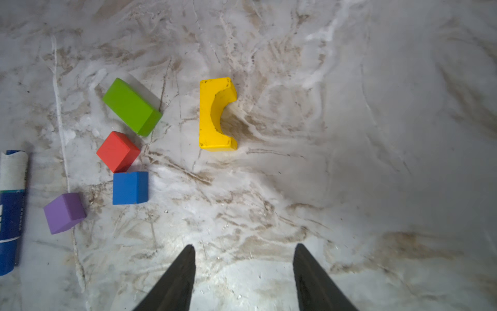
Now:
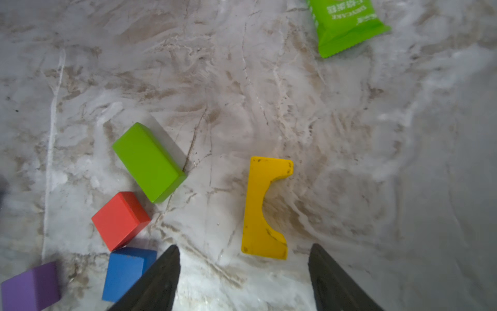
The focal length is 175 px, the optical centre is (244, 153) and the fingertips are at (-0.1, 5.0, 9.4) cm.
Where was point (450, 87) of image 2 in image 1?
[364, 1]
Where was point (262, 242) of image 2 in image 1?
[212, 138]
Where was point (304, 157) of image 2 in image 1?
[249, 82]
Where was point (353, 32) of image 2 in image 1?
out of view
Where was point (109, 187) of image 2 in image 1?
[107, 134]
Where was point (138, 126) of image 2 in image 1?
[118, 80]
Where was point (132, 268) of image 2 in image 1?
[129, 180]
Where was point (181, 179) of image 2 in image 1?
[158, 116]
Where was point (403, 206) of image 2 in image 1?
[327, 104]
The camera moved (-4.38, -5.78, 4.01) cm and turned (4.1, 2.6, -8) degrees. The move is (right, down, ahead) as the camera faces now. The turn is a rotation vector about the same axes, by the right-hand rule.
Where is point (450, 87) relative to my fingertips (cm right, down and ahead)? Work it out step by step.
In image 1: (364, 1)
Lens distortion: small
Without the rotation = (364, 1) rotated by (-4.1, -2.6, 8) degrees = (364, 42)
Shift in x = 364 - 450 = -86 px
Pixels from centre = 364 - 244 = 120 px
Depth = (focal length · move right - pixels from centre · move ahead) / shift = (175 · (-4.38) - 120 · 4.01) / (-86) = (-766.5 - 481.2) / (-86) = -1247.7 / (-86) = 14.5 cm
Right of the camera ≈ 17.2 cm
Down from the camera ≈ -5.2 cm
From the fingertips = (right, down, depth) - fingertips = (17.2, -5.2, 14.5) - (-0.1, 5.0, 9.4) = (17.3, -10.2, 5.1) cm
Between the fingers? no
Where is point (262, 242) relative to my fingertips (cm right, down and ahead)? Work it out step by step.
In image 1: (212, 138)
Lens distortion: small
Without the rotation = (212, 138) rotated by (-4.1, -2.6, 8) degrees = (205, 146)
Shift in y = 146 - 242 = -96 px
Pixels from centre = 146 - 153 = -7 px
Depth = (focal length · move down - pixels from centre · move ahead) / shift = (175 · (-5.78) - (-7) · 4.01) / (-96) = (-1011.5 - (-28.07)) / (-96) = -983.43 / (-96) = 10.2 cm
Right of the camera ≈ 1.0 cm
Down from the camera ≈ 4.9 cm
From the fingertips = (right, down, depth) - fingertips = (1.0, 4.9, 10.2) - (-0.1, 5.0, 9.4) = (1.1, -0.1, 0.8) cm
Between the fingers? maybe
